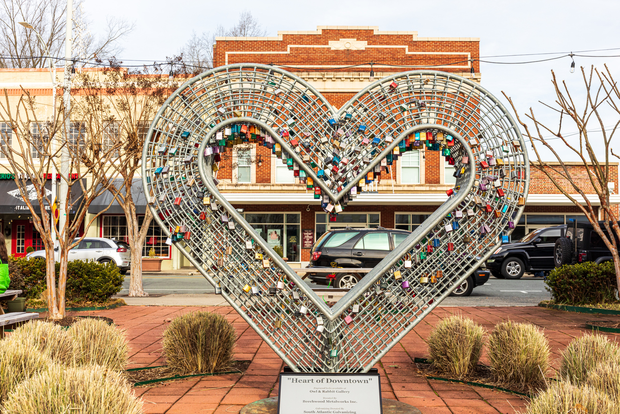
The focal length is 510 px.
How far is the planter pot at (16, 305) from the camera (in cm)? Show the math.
Edges: (6, 303), (25, 303)
Physical size: about 24.7 cm
Size in the image = 25 - 6 = 19 px
Depth = focal length * physical size / size in the image = 510 * 24.7 / 19 = 663.0 cm
